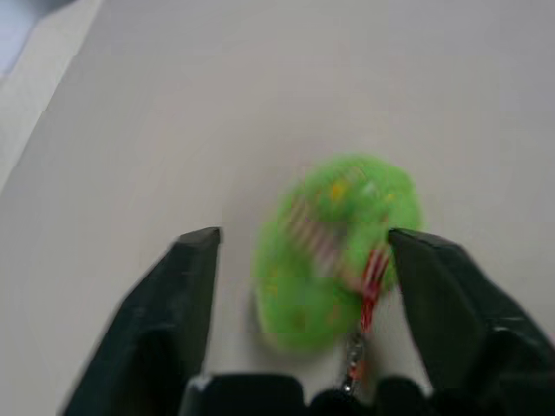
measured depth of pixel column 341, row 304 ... 118 mm
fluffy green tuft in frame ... YES
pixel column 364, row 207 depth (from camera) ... 118 mm
